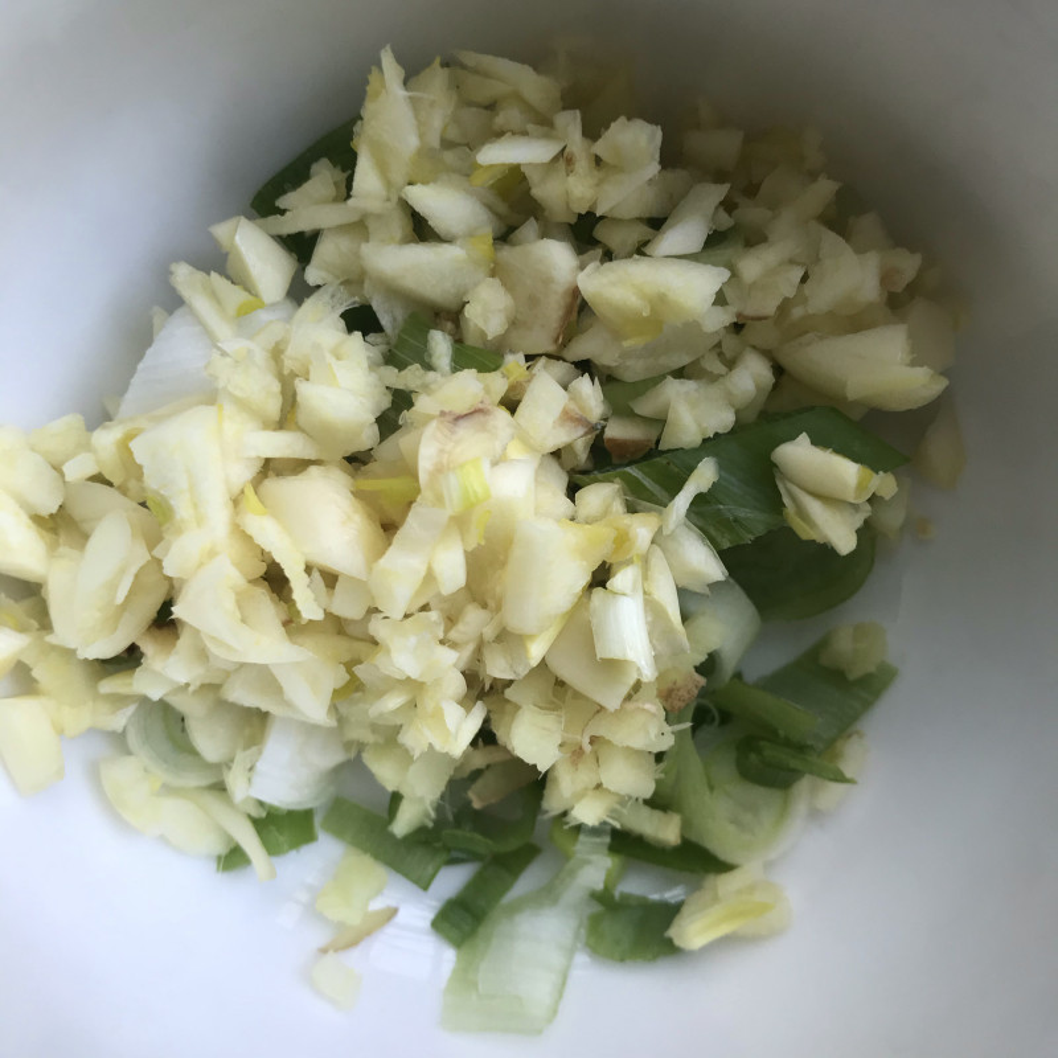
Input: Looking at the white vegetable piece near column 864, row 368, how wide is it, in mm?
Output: 6mm
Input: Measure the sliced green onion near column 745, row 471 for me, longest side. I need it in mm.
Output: 25mm
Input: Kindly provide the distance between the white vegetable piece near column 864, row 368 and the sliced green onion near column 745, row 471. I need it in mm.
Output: 13mm
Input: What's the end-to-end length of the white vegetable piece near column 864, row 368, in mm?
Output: 14mm
